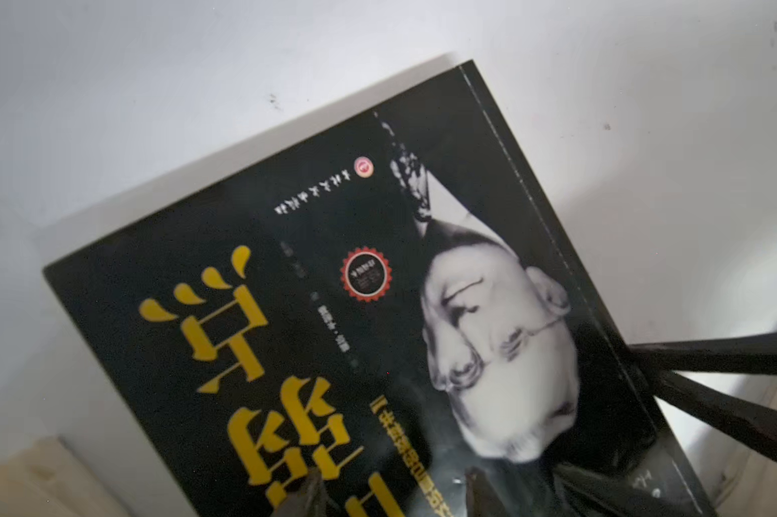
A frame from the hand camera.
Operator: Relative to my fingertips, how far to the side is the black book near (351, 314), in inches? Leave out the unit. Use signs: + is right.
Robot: -0.5
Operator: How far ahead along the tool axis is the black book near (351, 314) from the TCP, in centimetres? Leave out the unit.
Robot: 2.9
